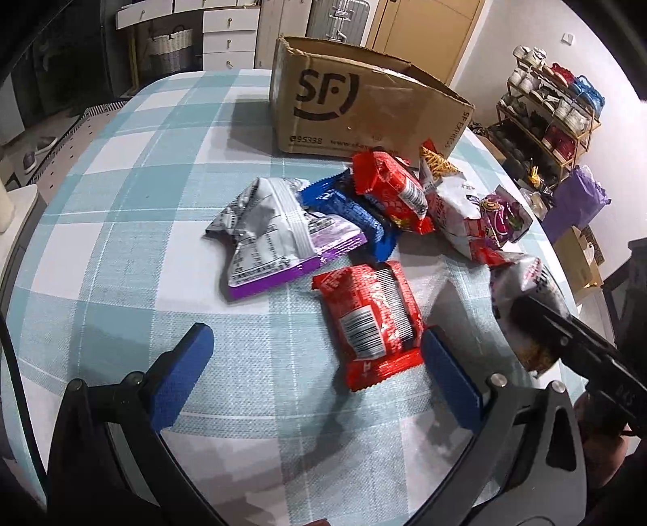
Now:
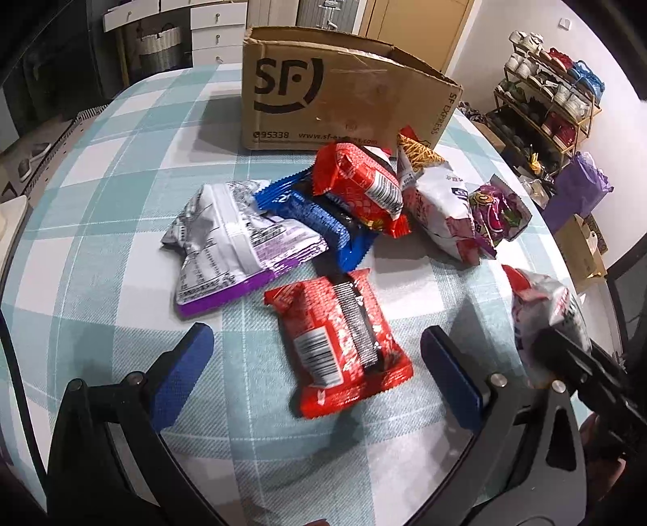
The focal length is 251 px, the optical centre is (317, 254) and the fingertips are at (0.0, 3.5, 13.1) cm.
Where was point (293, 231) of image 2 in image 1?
[340, 223]
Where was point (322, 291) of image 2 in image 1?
[366, 275]
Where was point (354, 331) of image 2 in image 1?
[393, 309]
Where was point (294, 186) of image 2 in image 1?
[335, 186]
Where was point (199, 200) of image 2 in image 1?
[255, 191]
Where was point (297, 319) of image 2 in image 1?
[343, 300]
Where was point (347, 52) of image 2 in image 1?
[380, 70]
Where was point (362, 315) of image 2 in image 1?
[399, 297]
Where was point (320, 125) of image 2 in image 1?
[350, 134]
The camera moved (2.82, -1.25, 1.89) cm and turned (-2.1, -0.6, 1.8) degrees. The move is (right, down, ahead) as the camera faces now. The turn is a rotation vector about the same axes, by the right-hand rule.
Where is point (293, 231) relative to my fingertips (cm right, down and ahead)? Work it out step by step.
Match in image 1: (340, 223)
Lens distortion: small
With the camera's turn undone = (340, 223) rotated by (2.1, 0.6, -1.8) degrees = (342, 213)
Shift in x = 342 − 293 = 49 px
Pixels from centre = 342 − 317 = 25 px
Depth = (focal length × move right − pixels from centre × move ahead) / shift = (251 × 2.82 − 25 × 1.89) / 49 = (707.82 − 47.25) / 49 = 660.57 / 49 = 13.5 cm
Right of the camera = (x − centre x) × depth / focal length = (293 − 317) × 13.5 / 251 = -1.3 cm
Down from the camera = (y − centre y) × depth / focal length = (231 − 254) × 13.5 / 251 = -1.2 cm
From the fingertips = (right, down, depth) − fingertips = (-1.3, -1.2, 13.5) − (0.0, 3.5, 13.1) = (-1.3, -4.7, 0.4) cm
Between the fingers? no
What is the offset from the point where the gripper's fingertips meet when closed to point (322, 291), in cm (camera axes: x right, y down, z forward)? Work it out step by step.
Match in image 1: (366, 275)
Lens distortion: small
With the camera's turn undone = (366, 275) rotated by (2.1, 0.6, -1.8) degrees = (369, 264)
Shift in x = 369 − 322 = 47 px
Pixels from centre = 369 − 317 = 52 px
Depth = (focal length × move right − pixels from centre × move ahead) / shift = (251 × 2.82 − 52 × 1.89) / 47 = (707.82 − 98.28) / 47 = 609.54 / 47 = 13.0 cm
Right of the camera = (x − centre x) × depth / focal length = (322 − 317) × 13.0 / 251 = 0.3 cm
Down from the camera = (y − centre y) × depth / focal length = (291 − 254) × 13.0 / 251 = 1.9 cm
From the fingertips = (right, down, depth) − fingertips = (0.3, 1.9, 13.0) − (0.0, 3.5, 13.1) = (0.3, -1.6, -0.1) cm
Between the fingers? maybe
